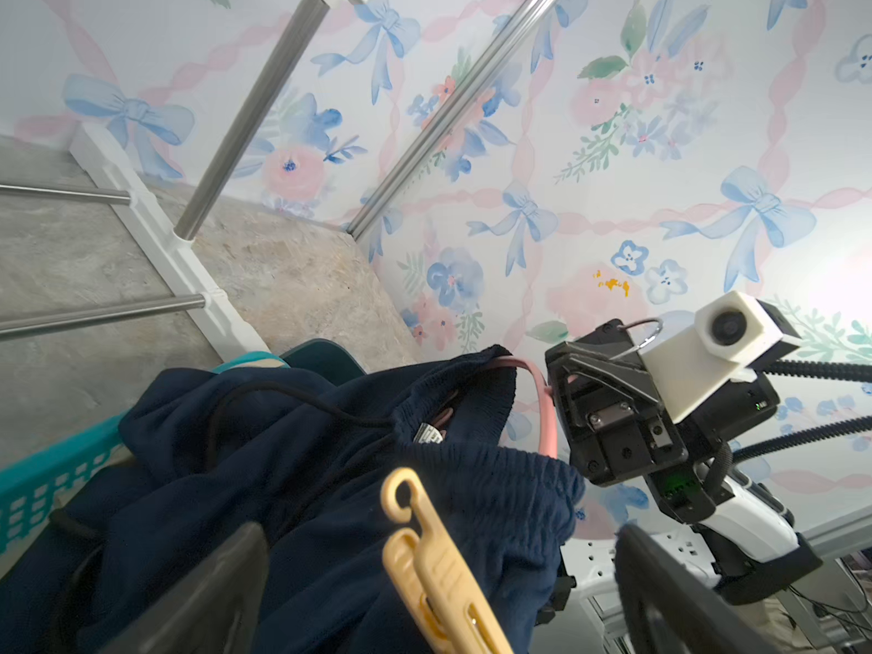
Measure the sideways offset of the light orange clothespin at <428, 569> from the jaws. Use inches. 0.2 inches to the left
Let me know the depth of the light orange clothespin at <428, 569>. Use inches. about 4.1 inches
